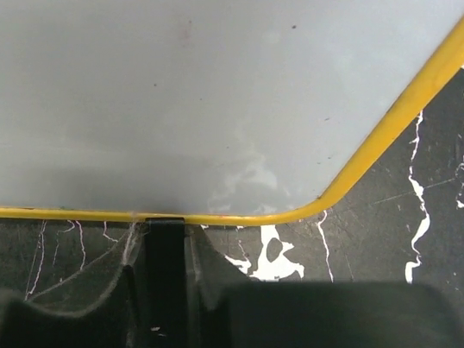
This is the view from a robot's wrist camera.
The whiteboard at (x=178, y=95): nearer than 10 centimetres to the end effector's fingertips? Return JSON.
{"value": true}
